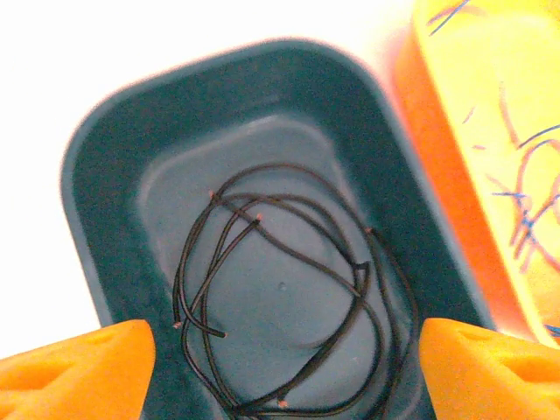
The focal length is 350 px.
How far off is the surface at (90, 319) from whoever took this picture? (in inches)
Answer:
8.2
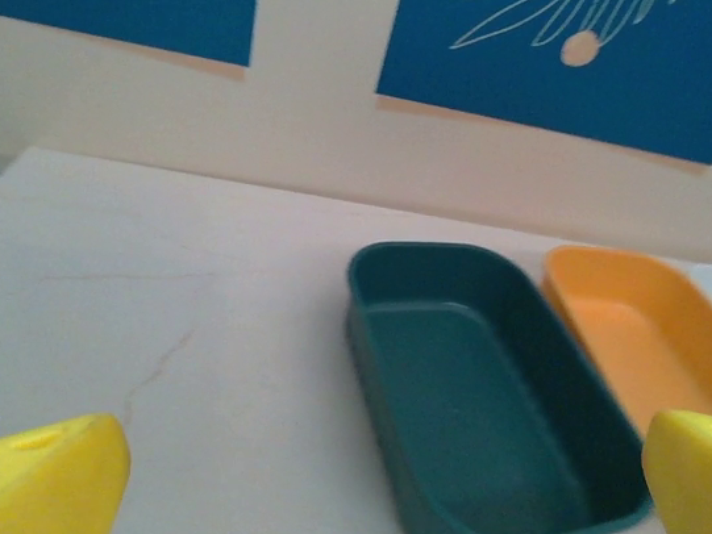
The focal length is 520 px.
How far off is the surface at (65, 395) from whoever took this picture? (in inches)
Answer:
13.3
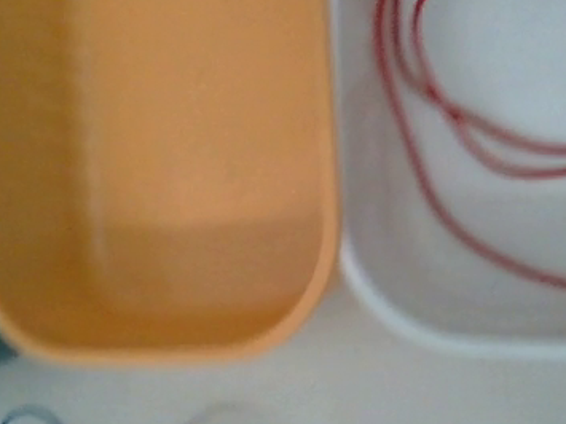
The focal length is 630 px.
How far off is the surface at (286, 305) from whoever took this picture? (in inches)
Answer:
10.9
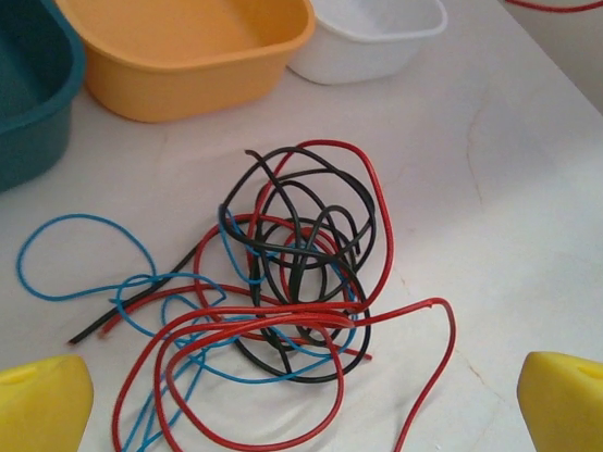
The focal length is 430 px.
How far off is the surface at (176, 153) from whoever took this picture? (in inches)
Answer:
11.1
